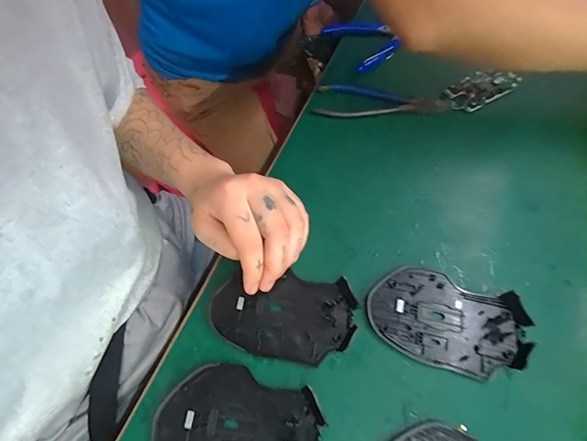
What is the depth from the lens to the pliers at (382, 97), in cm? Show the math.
Edge pixels: (314, 108), (451, 107)
Real size across the line of sight ≈ 15.9 cm
Size in pixels = √((451 - 314)² + (108 - 107)²) = 137 px
Focal length ≈ 340 px
Depth = focal length · real size / size in pixels = 340 · 15.9 / 137 = 39.5 cm
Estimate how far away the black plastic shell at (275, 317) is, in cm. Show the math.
Edge pixels: (209, 309), (357, 328)
Real size across the line of sight ≈ 11.9 cm
Size in pixels = √((357 - 209)² + (328 - 309)²) = 149 px
Depth = focal length · real size / size in pixels = 340 · 11.9 / 149 = 27.2 cm
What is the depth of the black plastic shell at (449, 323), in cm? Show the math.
Edge pixels: (365, 302), (534, 346)
Real size across the line of sight ≈ 13.6 cm
Size in pixels = √((534 - 365)² + (346 - 302)²) = 175 px
Depth = focal length · real size / size in pixels = 340 · 13.6 / 175 = 26.4 cm
